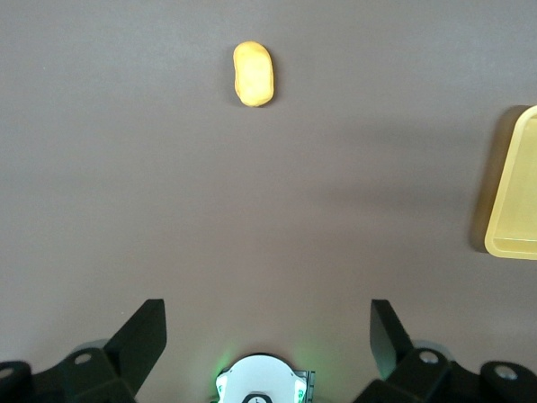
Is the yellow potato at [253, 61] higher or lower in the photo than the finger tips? higher
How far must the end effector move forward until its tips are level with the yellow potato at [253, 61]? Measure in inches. 13.8
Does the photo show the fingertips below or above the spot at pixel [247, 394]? above
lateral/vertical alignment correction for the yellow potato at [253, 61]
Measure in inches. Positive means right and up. [-1.7, 8.5]
